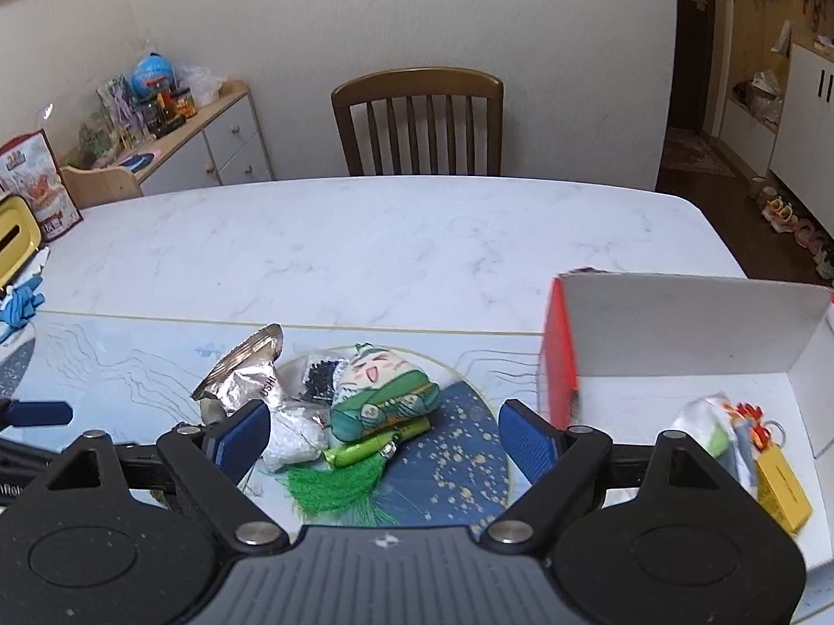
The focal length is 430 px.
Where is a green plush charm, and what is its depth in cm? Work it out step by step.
Location: (384, 392)
Endpoints: (366, 435), (405, 359)
Apparent size = √((405 − 366)² + (435 − 359)²) = 85 px
Physical size ≈ 6.0 cm
Depth = focal length × physical size ÷ apparent size = 430 × 6.0 ÷ 85 = 30.4 cm
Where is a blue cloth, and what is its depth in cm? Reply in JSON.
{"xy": [21, 305], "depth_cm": 49.4}
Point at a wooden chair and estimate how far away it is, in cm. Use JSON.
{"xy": [418, 84], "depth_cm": 100.5}
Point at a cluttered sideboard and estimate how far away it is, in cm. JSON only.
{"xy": [205, 138], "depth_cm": 97.3}
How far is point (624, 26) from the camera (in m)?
0.860
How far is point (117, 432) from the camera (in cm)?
34.5
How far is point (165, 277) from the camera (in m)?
0.518
